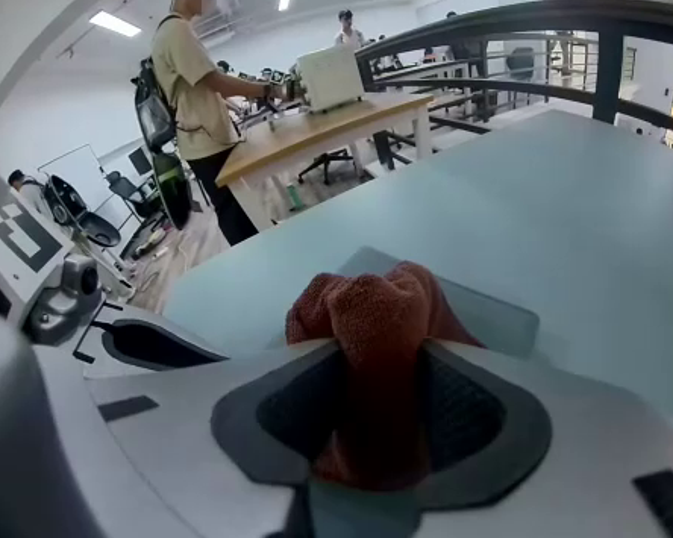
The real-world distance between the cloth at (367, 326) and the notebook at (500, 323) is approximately 9 centimetres.
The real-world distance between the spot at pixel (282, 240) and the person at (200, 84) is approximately 102 centimetres.
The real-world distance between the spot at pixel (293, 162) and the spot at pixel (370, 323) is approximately 72 centimetres.
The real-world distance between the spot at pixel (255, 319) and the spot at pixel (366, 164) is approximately 196 centimetres.
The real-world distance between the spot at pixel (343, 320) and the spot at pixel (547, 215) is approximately 21 centimetres.
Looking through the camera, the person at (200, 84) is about 74 centimetres away.
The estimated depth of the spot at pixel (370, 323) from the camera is 10 centimetres.
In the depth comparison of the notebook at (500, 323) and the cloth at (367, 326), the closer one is the cloth.
